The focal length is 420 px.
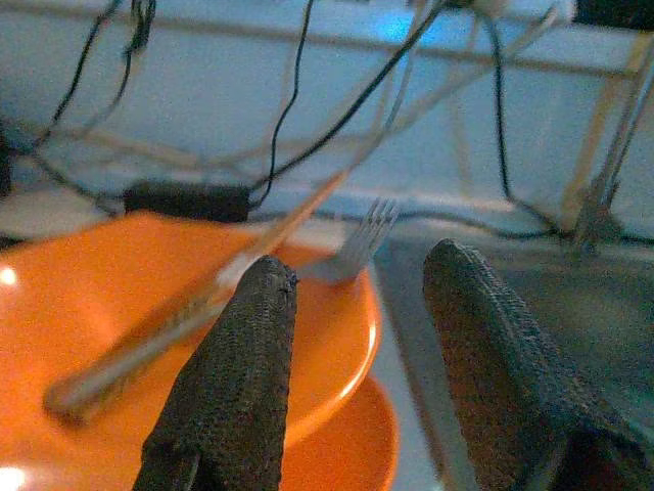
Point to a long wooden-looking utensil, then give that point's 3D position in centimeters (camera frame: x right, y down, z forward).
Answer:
[193, 313], at (-7.0, 3.4, 21.3)

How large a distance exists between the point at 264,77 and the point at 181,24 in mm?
96

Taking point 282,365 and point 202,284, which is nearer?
point 282,365

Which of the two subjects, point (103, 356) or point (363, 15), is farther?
point (363, 15)

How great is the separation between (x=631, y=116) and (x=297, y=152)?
0.35 metres

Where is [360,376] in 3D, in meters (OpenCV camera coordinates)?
(0.011, 0.047, 0.150)

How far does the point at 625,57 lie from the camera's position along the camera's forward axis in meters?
0.43

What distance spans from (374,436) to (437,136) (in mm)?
378

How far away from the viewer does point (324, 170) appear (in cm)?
49.5

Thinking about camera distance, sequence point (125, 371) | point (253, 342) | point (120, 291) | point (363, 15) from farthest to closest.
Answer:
point (363, 15), point (120, 291), point (125, 371), point (253, 342)

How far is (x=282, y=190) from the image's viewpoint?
0.49 meters

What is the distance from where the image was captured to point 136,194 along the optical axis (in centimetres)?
43.9

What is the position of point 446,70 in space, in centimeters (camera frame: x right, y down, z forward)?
(12.4, -18.8, 43.7)

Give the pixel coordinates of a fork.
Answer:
(360,240)

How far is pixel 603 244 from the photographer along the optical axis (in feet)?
1.69

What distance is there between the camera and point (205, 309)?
0.711ft

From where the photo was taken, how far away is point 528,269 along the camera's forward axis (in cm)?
44.9

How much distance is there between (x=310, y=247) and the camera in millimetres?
257

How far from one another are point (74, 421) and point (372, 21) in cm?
41.1
